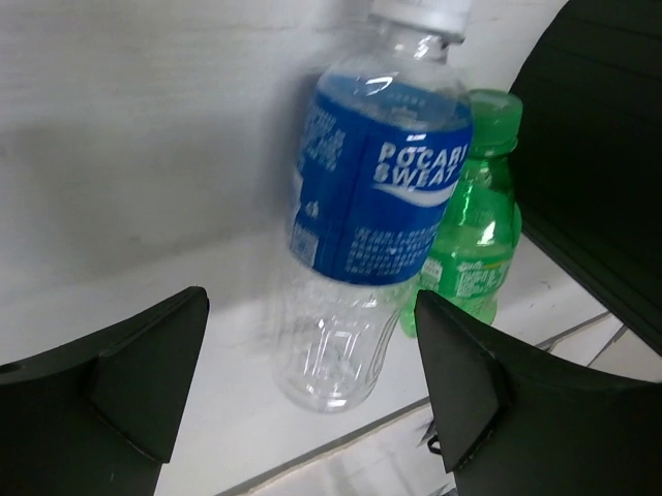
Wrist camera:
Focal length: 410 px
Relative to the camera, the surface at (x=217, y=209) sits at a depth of 18 cm.
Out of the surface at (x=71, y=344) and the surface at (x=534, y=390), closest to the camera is the surface at (x=534, y=390).
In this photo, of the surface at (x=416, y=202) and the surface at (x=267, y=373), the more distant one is the surface at (x=267, y=373).
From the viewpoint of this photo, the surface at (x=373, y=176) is 14 cm away.
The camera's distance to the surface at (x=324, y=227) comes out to 15 cm.
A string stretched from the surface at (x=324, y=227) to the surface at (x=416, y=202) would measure 4 cm.
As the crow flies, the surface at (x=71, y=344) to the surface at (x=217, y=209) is 10 cm.
